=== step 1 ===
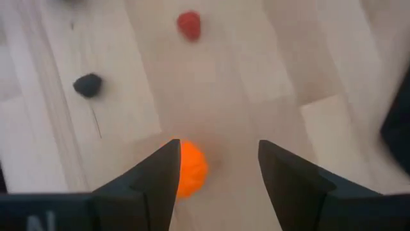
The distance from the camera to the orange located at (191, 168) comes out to 18.0 centimetres.
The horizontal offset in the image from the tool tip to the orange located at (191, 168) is 2.2 centimetres left.
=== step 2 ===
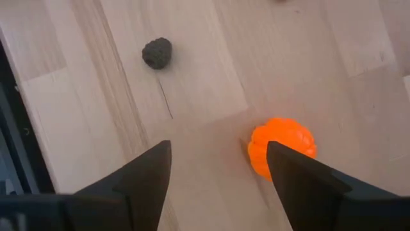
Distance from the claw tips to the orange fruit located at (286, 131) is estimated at 7.0 centimetres.
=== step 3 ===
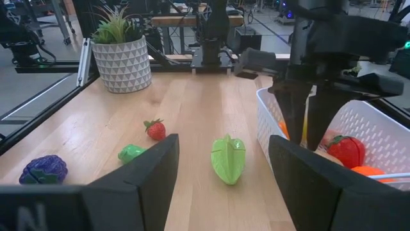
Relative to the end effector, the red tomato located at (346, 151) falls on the right.
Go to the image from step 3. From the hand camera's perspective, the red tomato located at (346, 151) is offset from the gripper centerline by 9.4 centimetres down.
